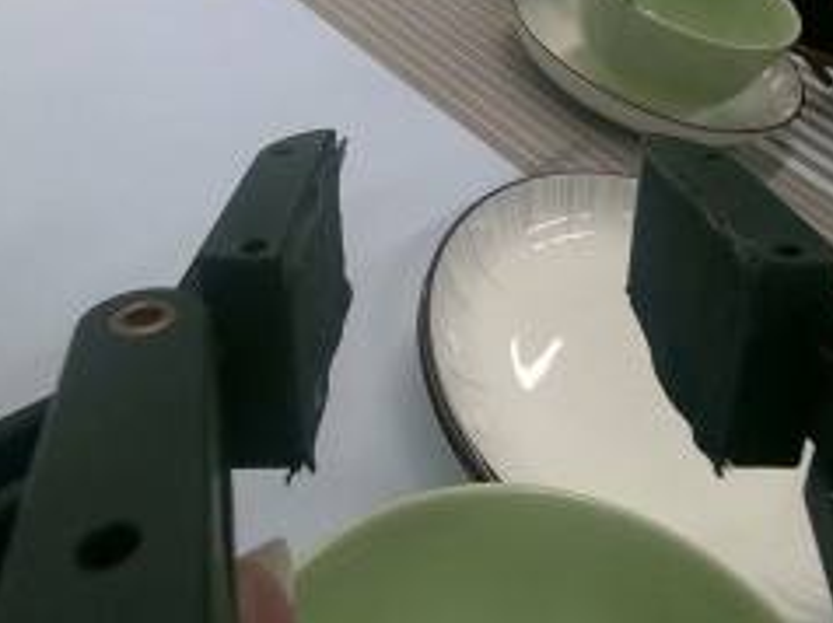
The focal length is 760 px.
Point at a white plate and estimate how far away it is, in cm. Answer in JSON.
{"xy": [726, 124], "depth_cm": 41.4}
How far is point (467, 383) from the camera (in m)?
0.25
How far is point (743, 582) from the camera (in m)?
0.15
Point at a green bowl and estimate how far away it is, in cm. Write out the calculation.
Position in the image: (481, 554)
Edges: (309, 554), (705, 554)
Apparent span = 705 − 309 = 396 px
Actual span ≈ 7.9 cm
Distance from the camera = focal length × actual span / apparent span = 760 × 7.9 / 396 = 15.2 cm
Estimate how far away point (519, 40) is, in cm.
47.0
